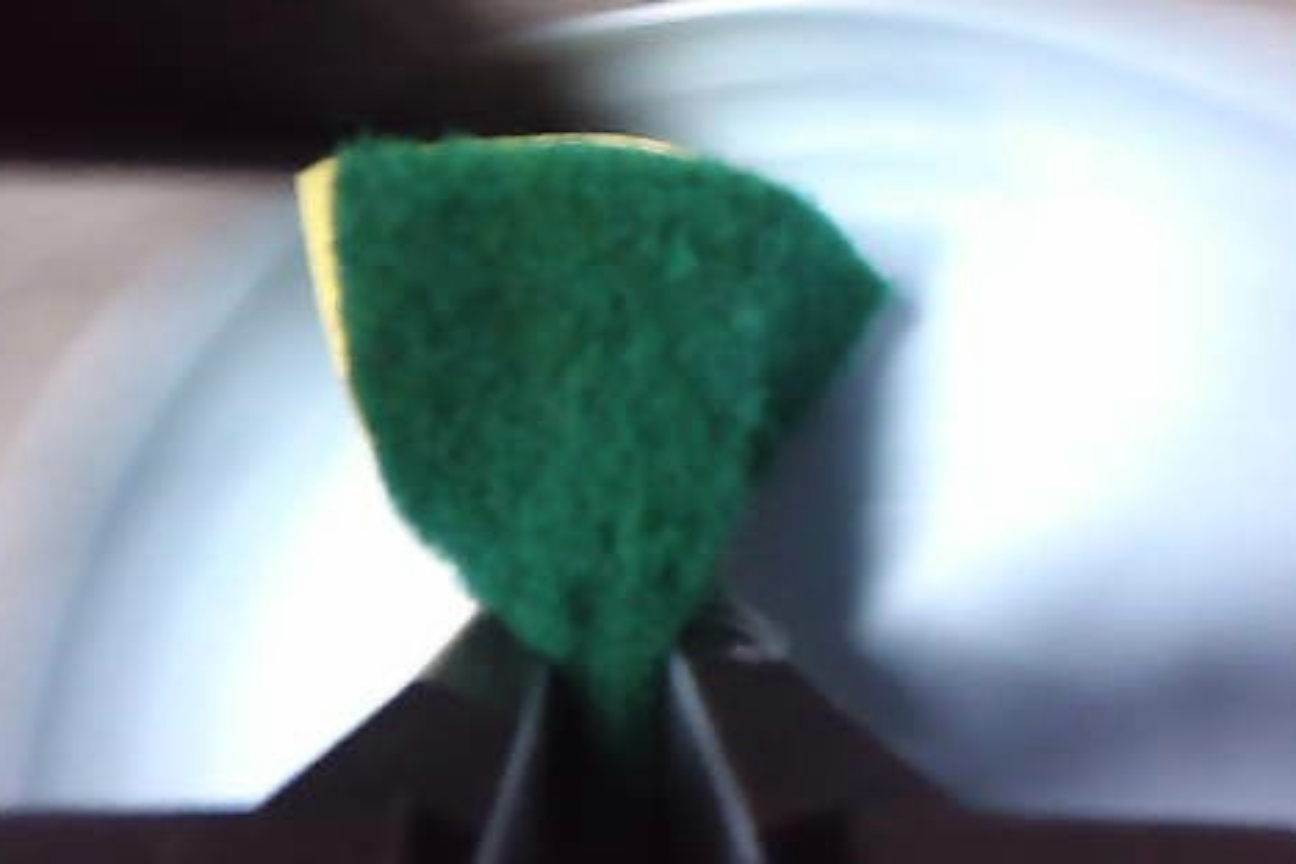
Prompt: Is the breadth of the cloth smaller than 3 centimetres?
Response: no

Prompt: Need depth of the cloth from the camera. (Unit: cm) Number only.
Response: 11.8

